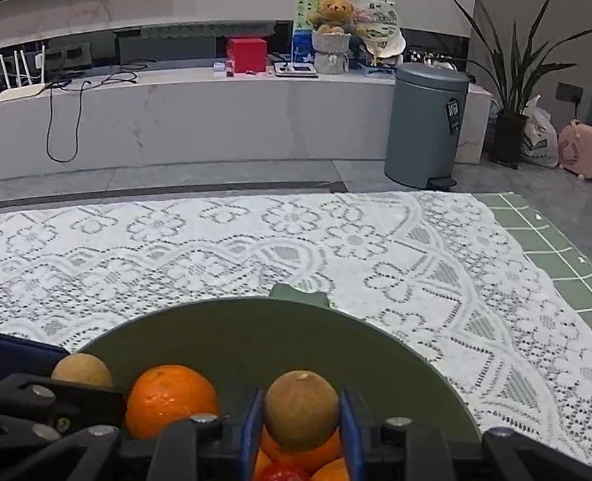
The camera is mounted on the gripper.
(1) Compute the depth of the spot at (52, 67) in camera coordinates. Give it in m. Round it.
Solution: Close to 1.6 metres.
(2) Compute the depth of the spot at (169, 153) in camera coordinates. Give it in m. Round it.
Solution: Close to 1.7 metres.
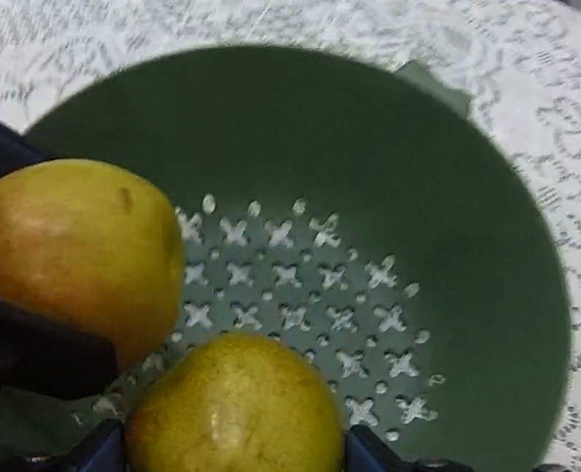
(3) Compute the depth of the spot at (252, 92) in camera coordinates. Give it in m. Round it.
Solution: Close to 0.2 metres.
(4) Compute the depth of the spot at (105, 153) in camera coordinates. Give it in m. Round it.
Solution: Close to 0.2 metres.
